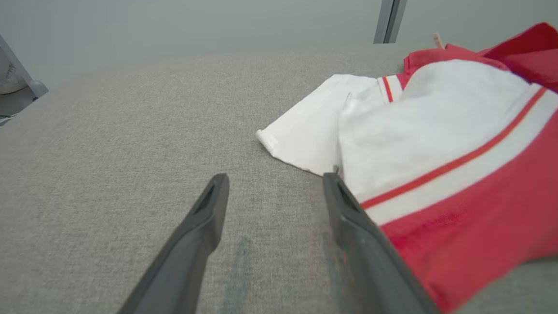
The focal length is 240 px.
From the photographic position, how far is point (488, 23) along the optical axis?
1.935ft

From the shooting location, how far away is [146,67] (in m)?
0.34

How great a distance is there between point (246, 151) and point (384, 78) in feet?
0.50

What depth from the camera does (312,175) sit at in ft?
0.53

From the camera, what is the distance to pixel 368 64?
0.28 metres

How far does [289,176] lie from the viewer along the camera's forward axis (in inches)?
6.39

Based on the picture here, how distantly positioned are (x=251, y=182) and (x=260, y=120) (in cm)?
7.0

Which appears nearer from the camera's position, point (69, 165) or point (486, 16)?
point (69, 165)

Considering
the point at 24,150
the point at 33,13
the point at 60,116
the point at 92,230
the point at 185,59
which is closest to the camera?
the point at 92,230

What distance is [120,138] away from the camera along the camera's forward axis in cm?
20.7

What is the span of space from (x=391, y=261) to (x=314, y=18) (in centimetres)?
64.0

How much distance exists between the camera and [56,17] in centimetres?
55.1

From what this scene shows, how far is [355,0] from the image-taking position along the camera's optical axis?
22.05 inches

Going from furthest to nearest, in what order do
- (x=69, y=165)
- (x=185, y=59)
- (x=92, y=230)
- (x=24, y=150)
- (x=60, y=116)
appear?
(x=185, y=59), (x=60, y=116), (x=24, y=150), (x=69, y=165), (x=92, y=230)

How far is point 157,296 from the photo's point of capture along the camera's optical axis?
5.6 cm

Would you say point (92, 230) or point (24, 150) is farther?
point (24, 150)

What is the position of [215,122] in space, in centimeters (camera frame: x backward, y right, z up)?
(-21.2, -5.6, 3.1)

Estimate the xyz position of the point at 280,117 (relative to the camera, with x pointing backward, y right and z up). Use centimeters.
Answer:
(-20.3, 0.2, 3.3)

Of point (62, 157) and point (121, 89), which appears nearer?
point (62, 157)

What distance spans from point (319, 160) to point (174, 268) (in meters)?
0.12

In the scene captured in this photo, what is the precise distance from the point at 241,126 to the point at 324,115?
2.83 inches

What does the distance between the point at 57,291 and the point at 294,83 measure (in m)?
0.25

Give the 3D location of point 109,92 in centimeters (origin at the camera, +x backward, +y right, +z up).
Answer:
(-28.4, -20.5, 7.8)
